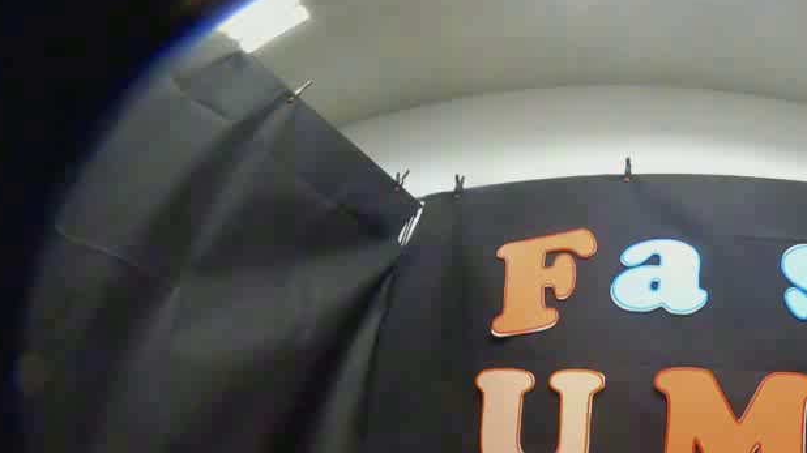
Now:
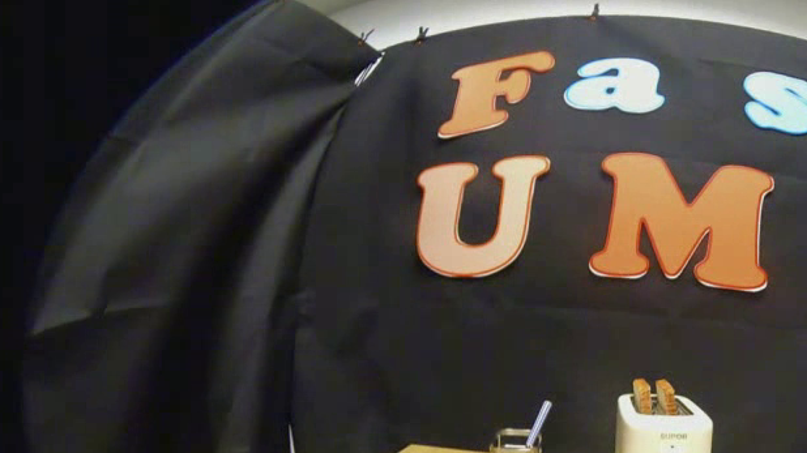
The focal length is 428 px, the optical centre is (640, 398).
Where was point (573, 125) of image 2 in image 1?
[623, 330]
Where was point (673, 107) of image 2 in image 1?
[716, 304]
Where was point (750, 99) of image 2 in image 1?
[789, 285]
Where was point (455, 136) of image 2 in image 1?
[508, 335]
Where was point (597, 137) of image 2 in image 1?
[647, 346]
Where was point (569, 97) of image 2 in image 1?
[616, 293]
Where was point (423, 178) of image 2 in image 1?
[481, 380]
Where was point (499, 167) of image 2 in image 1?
[555, 380]
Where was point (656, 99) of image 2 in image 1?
[699, 296]
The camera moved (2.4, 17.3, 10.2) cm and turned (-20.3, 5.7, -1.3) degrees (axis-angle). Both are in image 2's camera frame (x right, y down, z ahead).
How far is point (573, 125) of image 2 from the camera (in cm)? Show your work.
Same point in image 1: (623, 330)
Lens distortion: too large to triangulate
Estimated depth ≈ 73.0 cm
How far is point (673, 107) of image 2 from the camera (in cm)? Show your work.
Same point in image 1: (716, 304)
Lens distortion: too large to triangulate
Estimated depth ≈ 74.2 cm
